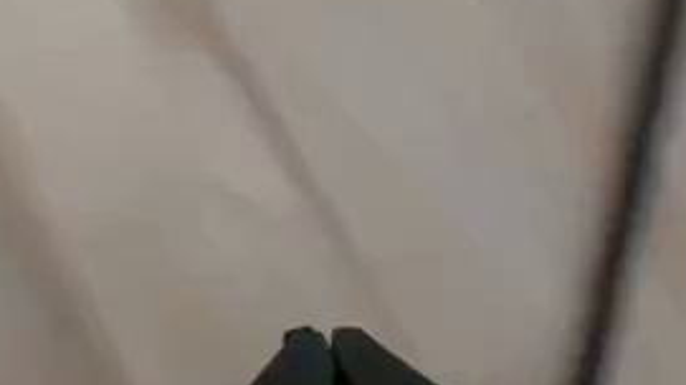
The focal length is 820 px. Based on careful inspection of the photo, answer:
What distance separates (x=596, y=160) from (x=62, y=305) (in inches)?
4.09

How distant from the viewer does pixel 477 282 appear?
15.6cm

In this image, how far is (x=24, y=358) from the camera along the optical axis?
0.138m

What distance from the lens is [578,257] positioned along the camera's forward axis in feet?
0.526

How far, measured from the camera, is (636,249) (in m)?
0.163

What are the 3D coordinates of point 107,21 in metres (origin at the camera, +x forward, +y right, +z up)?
(0.151, -0.044, 0.032)

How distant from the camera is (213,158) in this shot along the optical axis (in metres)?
0.150

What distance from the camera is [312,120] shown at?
0.509ft

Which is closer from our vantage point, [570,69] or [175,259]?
[175,259]

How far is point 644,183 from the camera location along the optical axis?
16.6 cm

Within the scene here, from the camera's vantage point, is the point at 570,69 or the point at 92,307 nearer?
the point at 92,307

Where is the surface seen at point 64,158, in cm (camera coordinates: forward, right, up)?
(14.5, -5.1, 0.6)

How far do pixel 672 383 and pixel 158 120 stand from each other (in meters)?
0.107

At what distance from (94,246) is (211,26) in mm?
47

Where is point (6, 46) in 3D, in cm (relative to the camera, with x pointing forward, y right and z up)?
(14.7, -6.2, 2.7)

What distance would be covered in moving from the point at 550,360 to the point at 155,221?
0.077m

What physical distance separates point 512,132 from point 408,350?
46 millimetres

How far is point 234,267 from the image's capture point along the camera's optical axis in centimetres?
14.8

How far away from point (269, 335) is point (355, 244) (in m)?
0.023

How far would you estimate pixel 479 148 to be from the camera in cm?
16.0
